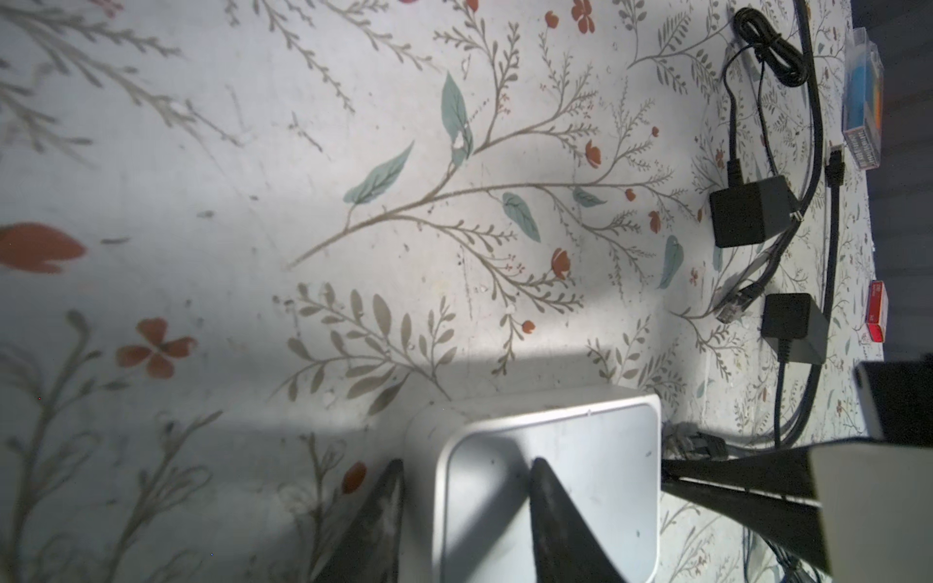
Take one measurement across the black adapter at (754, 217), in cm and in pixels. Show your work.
Real size ≈ 3.4 cm
Edges: (748, 183), (760, 242)
Size in the image = √((760 - 748)² + (242 - 183)²) = 60 px
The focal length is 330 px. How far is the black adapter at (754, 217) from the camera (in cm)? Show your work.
Depth = focal length · real size / size in the image = 330 · 3.4 / 60 = 18.7 cm
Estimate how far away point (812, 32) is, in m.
0.347
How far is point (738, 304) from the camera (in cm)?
20.7
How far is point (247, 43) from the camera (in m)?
0.082
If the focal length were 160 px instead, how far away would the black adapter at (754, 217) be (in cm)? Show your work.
Depth = focal length · real size / size in the image = 160 · 3.4 / 60 = 9.1 cm
